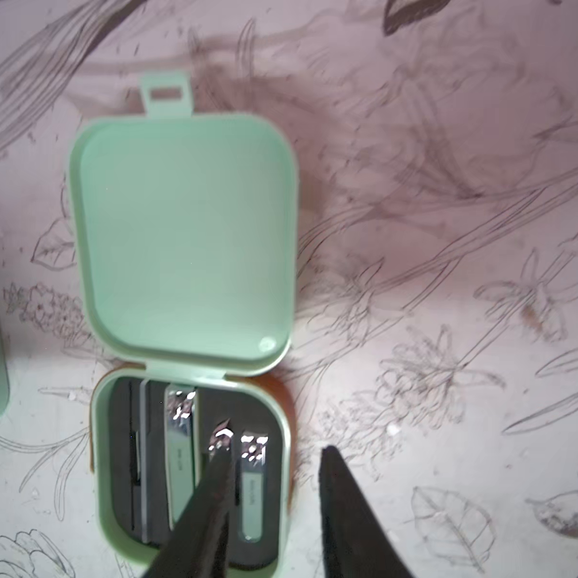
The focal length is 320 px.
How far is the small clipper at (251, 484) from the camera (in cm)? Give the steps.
Physical span ≈ 5.8 cm
Endpoints: (248, 541), (254, 433)
Span in pixels = √((254 - 248)² + (541 - 433)²) = 108 px
Distance = focal length · physical span / span in pixels = 320 · 5.8 / 108 = 17.2 cm
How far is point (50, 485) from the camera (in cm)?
21.0
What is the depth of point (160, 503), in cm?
18.0
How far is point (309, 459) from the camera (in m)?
0.173
